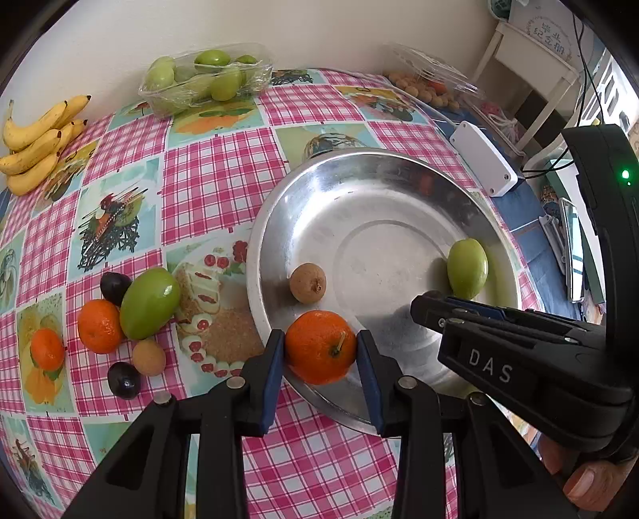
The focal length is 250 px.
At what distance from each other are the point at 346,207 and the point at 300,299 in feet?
0.32

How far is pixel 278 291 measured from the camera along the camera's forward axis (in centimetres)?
15.9

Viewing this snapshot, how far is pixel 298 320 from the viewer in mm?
118

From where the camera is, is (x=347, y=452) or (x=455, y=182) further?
(x=455, y=182)

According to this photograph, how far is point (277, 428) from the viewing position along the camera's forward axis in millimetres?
138

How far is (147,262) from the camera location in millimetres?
165

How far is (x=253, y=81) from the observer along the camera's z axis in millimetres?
238

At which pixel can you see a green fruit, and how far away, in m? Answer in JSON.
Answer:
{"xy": [149, 303], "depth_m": 0.127}

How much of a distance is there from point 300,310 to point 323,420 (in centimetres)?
7.9

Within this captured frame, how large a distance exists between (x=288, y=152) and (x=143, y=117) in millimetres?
251

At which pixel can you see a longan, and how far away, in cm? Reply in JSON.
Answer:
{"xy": [148, 356], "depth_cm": 12.4}

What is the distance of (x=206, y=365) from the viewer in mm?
146

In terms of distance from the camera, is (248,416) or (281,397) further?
(281,397)

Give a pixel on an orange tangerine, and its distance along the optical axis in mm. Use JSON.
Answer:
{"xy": [320, 346], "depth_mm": 107}

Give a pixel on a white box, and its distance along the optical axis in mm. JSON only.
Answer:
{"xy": [485, 163], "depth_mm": 255}

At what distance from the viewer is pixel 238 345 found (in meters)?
0.16

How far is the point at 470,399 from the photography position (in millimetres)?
63

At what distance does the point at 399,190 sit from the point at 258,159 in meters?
0.14

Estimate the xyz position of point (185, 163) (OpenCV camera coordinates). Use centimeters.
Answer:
(-13.5, -11.4, 20.5)

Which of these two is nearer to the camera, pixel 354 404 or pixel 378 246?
pixel 354 404

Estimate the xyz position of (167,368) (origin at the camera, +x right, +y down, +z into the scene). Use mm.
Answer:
(-107, 66, 140)

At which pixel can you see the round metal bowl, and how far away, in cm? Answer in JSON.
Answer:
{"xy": [319, 191], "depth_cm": 19.6}
